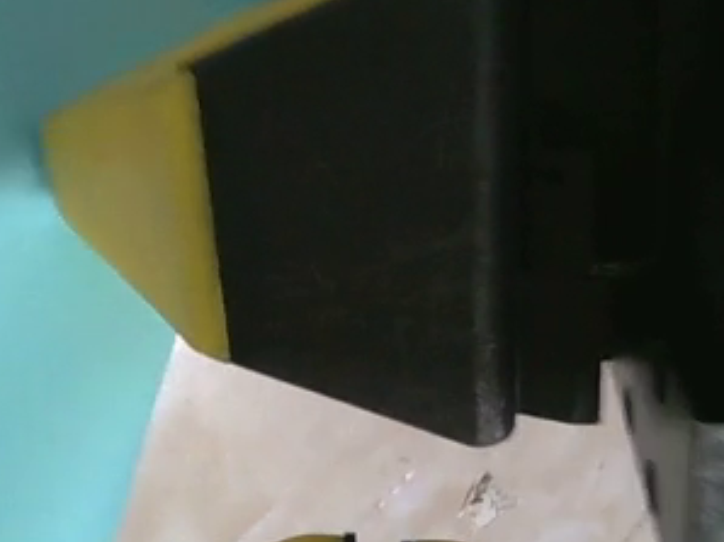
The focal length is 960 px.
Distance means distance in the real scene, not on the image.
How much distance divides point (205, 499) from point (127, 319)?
3.8cm

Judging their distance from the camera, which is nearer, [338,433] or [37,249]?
[37,249]

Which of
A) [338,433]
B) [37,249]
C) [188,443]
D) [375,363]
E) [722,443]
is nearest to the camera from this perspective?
[722,443]

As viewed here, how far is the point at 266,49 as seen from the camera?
0.322 ft

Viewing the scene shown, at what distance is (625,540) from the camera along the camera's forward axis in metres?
0.259

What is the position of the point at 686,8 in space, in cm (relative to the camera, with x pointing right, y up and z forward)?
(3.3, 2.6, 9.4)

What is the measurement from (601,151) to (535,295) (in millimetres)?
18

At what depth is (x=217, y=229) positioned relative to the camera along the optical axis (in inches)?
4.23

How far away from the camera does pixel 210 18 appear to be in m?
0.146

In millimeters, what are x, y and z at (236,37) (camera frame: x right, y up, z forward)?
(-13, 25, 100)

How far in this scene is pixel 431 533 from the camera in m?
0.208

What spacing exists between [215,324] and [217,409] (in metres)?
0.056

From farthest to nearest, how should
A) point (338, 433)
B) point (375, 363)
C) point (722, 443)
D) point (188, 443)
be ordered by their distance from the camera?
point (338, 433) → point (188, 443) → point (375, 363) → point (722, 443)

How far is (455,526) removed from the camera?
0.212 meters

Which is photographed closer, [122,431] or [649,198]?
[649,198]

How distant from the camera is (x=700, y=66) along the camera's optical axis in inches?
3.79

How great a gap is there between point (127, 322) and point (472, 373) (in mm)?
65

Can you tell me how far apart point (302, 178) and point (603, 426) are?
0.159 m

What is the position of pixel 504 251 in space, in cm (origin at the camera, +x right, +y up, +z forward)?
(1.5, 0.2, 10.2)

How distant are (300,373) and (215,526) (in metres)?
0.070

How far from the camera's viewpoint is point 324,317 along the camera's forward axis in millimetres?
109

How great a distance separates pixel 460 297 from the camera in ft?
0.342
